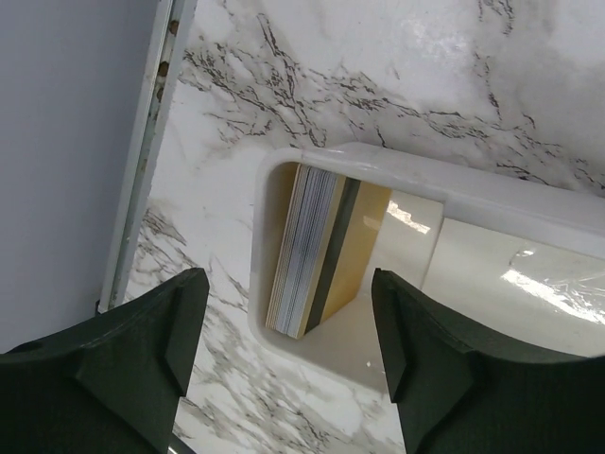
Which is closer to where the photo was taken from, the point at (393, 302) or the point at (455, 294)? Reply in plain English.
Comparing the point at (393, 302) and the point at (455, 294), the smaller distance from the camera belongs to the point at (393, 302).
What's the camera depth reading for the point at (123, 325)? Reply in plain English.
Measured from the camera, the point at (123, 325) is 8.7 centimeters away.
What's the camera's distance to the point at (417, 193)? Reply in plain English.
The distance from the camera to the point at (417, 193) is 12.1 centimeters.
